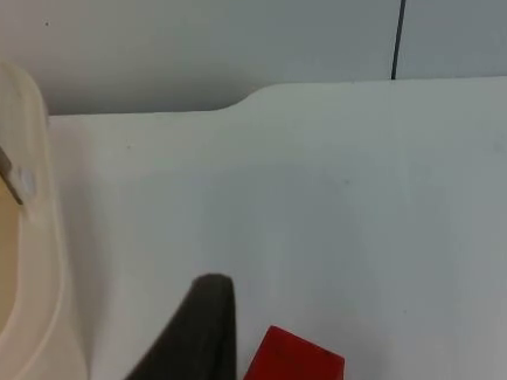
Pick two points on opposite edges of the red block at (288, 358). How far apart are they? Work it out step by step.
Physical span ≈ 5.4 cm
Edges: (252, 358), (344, 358)
Apparent span = 344 - 252 = 92 px
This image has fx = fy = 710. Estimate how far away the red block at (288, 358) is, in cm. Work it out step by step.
Distance = focal length · physical span / apparent span = 710 · 5.4 / 92 = 41.7 cm
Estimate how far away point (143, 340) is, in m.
0.489
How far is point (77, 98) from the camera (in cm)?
65.7
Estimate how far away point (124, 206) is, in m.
0.562
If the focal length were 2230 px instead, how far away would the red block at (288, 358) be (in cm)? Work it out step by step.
Distance = focal length · physical span / apparent span = 2230 · 5.4 / 92 = 130.9 cm
